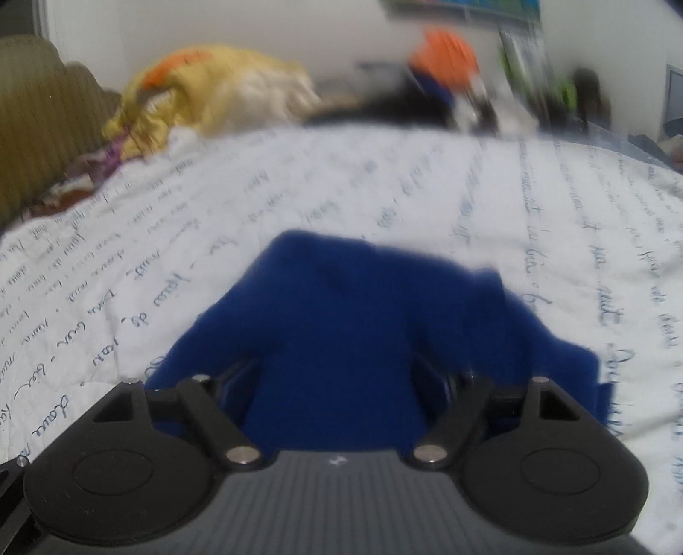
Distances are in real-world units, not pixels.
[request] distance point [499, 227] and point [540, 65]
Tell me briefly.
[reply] It's about 226.2 cm.
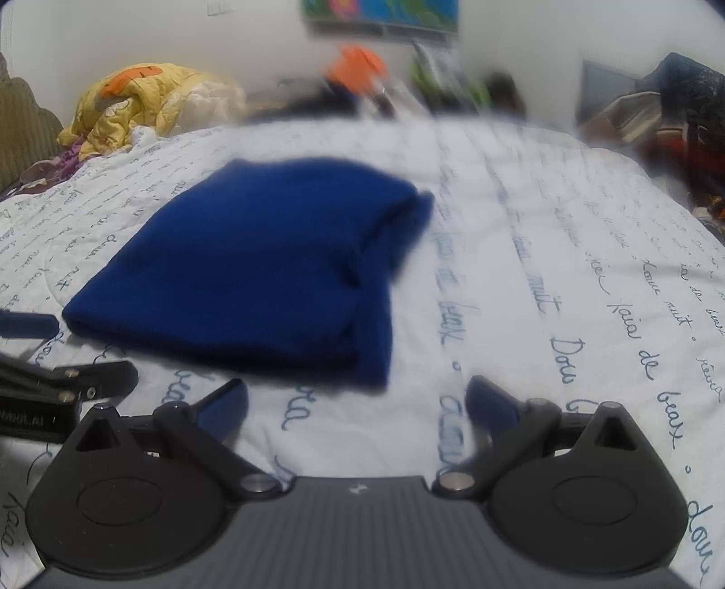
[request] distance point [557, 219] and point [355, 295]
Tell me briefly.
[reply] It's about 26.3 cm.
